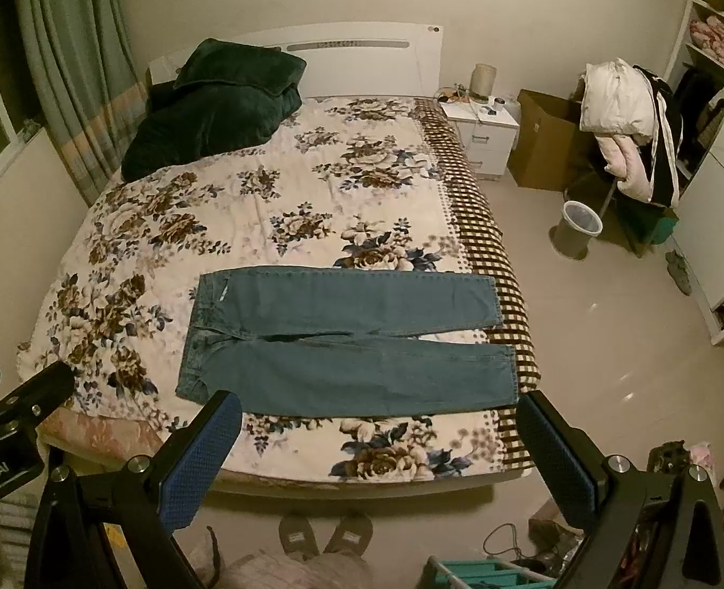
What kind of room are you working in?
A bedroom

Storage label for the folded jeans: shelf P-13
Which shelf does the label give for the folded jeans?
Shelf P-13

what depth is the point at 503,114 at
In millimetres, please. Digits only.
1573

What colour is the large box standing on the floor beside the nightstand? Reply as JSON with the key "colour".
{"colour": "brown"}

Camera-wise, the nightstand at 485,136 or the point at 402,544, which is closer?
point at 402,544

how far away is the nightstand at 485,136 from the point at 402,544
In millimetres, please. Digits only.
1929

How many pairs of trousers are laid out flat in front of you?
One pair

